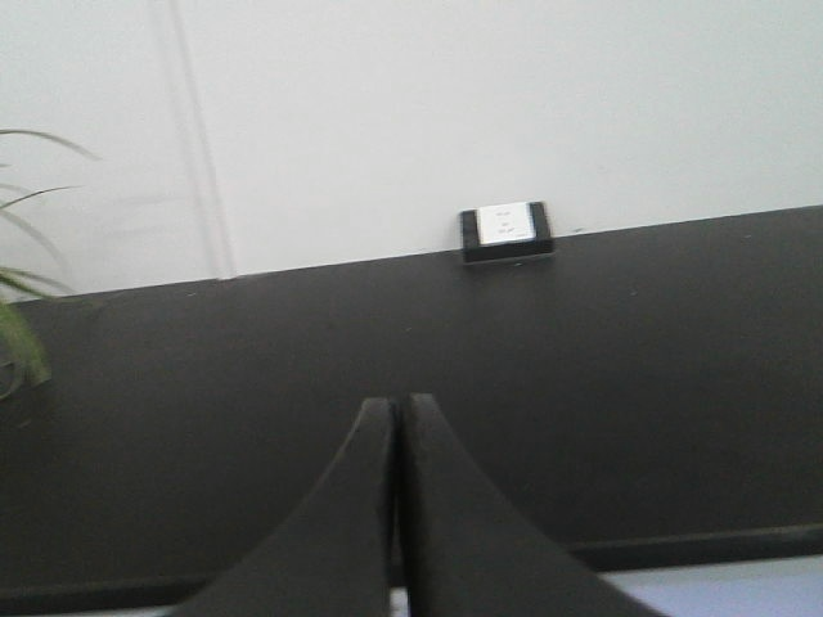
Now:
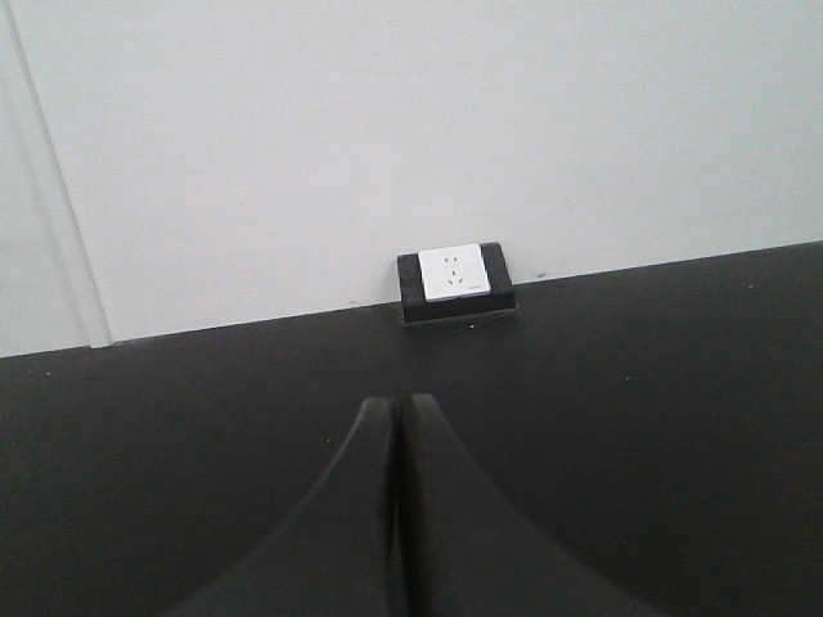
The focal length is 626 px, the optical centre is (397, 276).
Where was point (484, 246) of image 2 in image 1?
[531, 204]
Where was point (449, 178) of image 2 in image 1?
[504, 148]
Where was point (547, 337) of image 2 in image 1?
[578, 271]
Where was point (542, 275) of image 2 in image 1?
[579, 230]
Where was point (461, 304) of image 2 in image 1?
[510, 248]
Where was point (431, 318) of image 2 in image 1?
[486, 259]
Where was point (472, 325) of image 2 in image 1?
[519, 264]
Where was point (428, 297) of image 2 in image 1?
[484, 243]
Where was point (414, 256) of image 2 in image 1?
[473, 212]
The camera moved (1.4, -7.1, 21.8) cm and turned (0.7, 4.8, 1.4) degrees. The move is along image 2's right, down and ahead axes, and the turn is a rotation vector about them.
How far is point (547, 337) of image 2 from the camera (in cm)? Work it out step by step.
In image 1: (578, 271)
Lens distortion: small
Corrected for the turn = (578, 271) rotated by (-0.7, -4.8, -1.4) degrees = (522, 275)
Parallax in y = 275 − 337 = -62 px
Pixels from centre = 275 − 276 = -1 px
Depth = (focal length × move down − pixels from centre × move ahead) / parallax = (626 × (-7.1) − (-1) × 21.8) / (-62) = (-4444.6 − (-21.8)) / (-62) = -4422.8 / (-62) = 71.3 cm
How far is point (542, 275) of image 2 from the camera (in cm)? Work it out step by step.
In image 1: (579, 230)
Lens distortion: small
Corrected for the turn = (579, 230) rotated by (-0.7, -4.8, -1.4) degrees = (522, 235)
Parallax in y = 235 − 275 = -40 px
Pixels from centre = 235 − 276 = -41 px
Depth = (focal length × move down − pixels from centre × move ahead) / parallax = (626 × (-7.1) − (-41) × 21.8) / (-40) = (-4444.6 − (-893.8)) / (-40) = -3550.8 / (-40) = 88.8 cm
